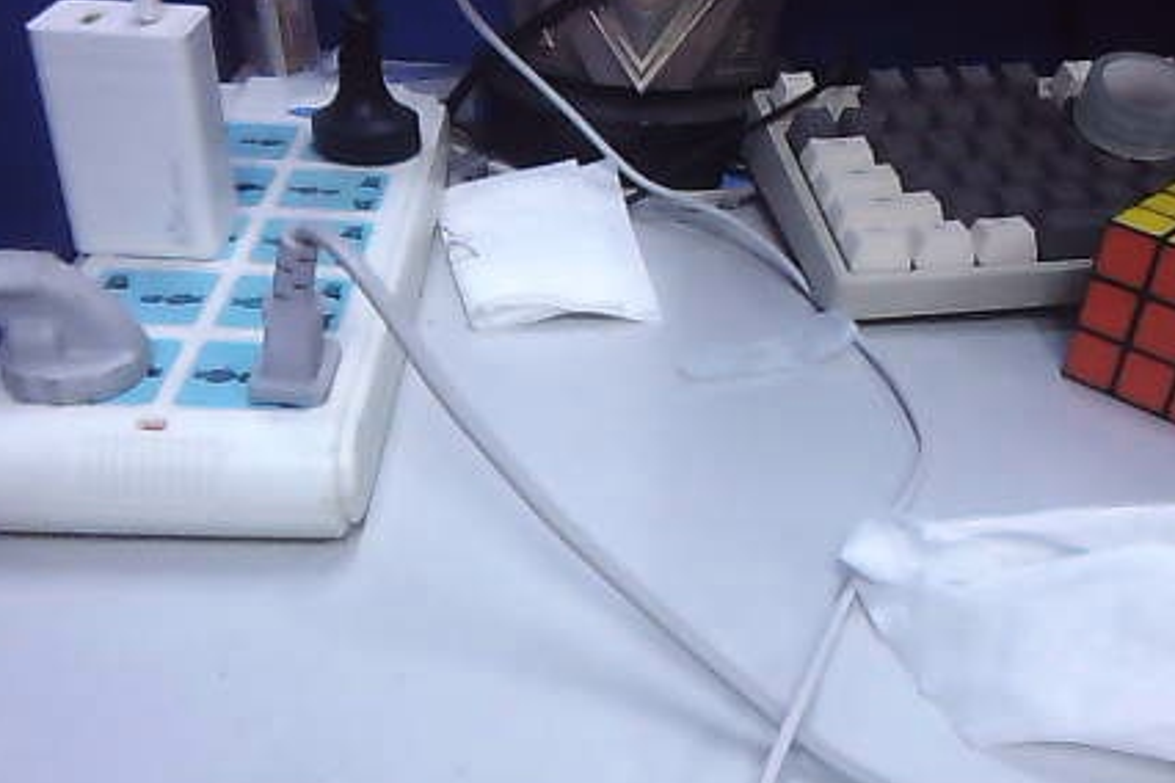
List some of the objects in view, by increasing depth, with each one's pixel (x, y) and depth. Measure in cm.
gray power plug: [296, 365], 32.9 cm
black power plug: [362, 122], 45.5 cm
white tissue: [555, 238], 47.0 cm

